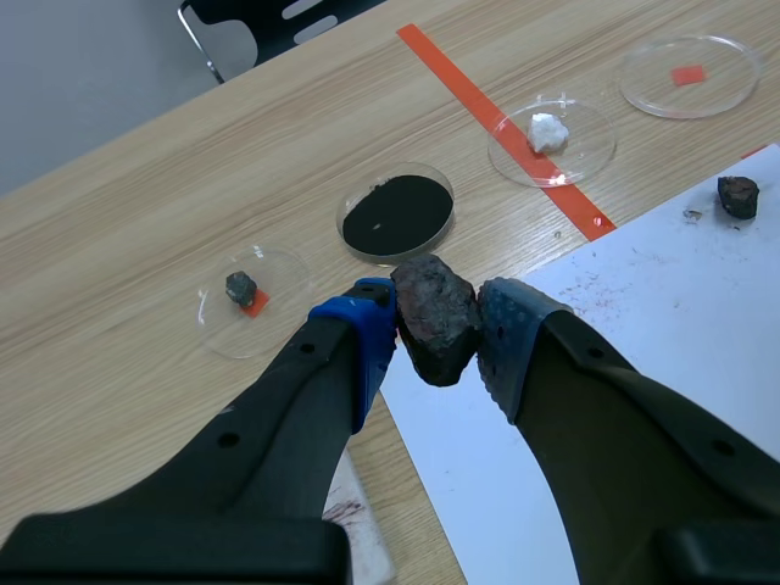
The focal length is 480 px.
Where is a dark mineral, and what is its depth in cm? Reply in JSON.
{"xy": [737, 191], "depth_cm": 28.0}
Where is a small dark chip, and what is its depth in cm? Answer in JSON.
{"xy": [239, 287], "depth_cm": 33.7}
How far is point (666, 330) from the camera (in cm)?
26.8
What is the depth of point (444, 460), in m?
0.26
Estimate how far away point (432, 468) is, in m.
0.26
